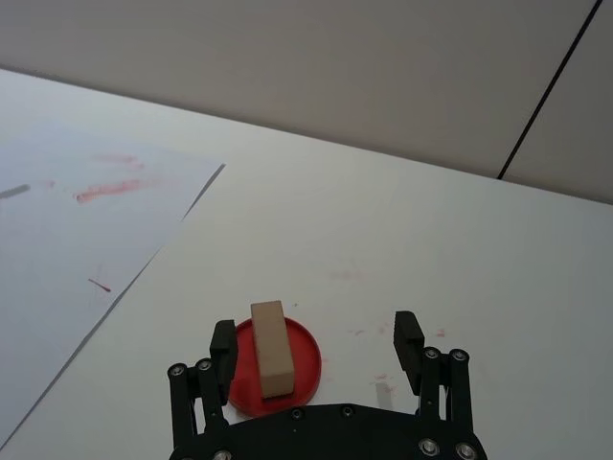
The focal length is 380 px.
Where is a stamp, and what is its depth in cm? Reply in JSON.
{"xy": [270, 348], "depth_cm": 20.1}
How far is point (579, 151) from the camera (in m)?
0.371
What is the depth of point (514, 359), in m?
0.258
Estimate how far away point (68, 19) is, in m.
0.409
